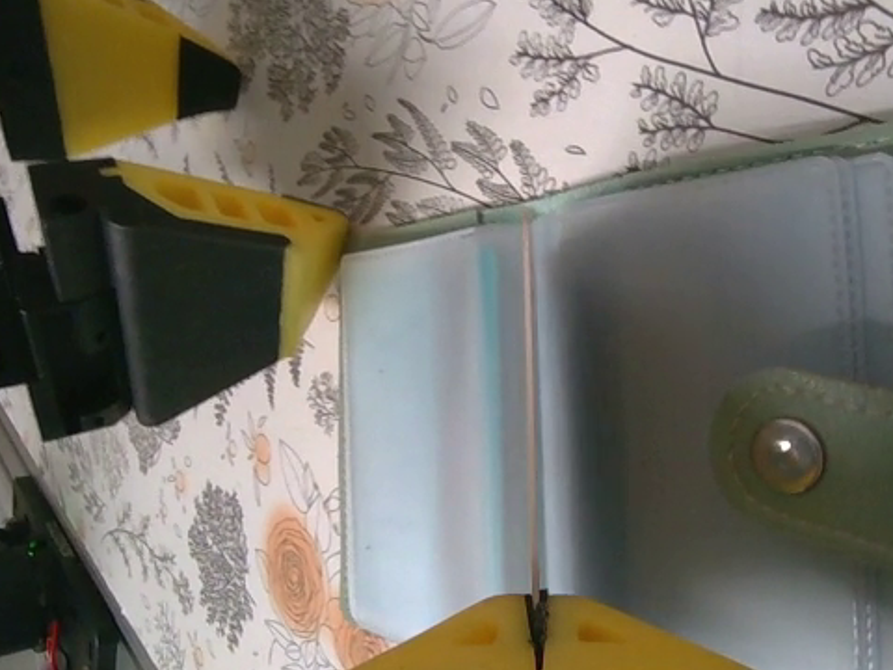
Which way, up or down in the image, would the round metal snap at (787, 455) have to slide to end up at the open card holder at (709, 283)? Up
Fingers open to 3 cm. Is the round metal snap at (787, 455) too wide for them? No
